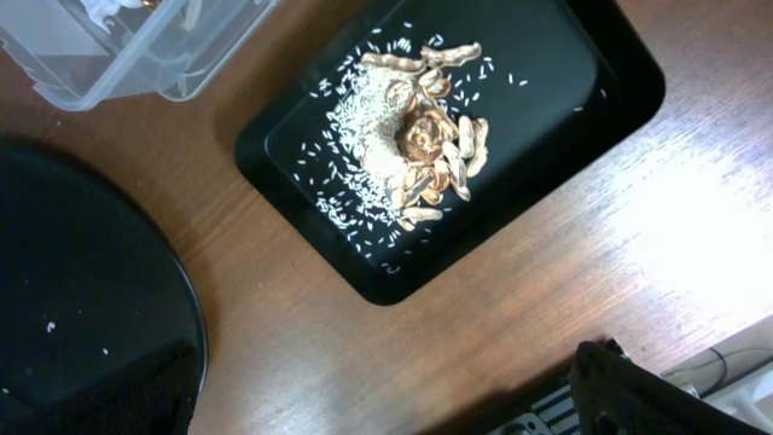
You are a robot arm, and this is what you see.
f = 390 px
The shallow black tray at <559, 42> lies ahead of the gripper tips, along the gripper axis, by 243 mm.
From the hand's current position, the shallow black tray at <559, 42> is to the right.
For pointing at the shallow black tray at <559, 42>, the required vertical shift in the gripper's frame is up.
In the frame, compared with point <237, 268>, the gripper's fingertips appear lower.
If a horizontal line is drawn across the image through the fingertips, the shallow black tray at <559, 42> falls above it.
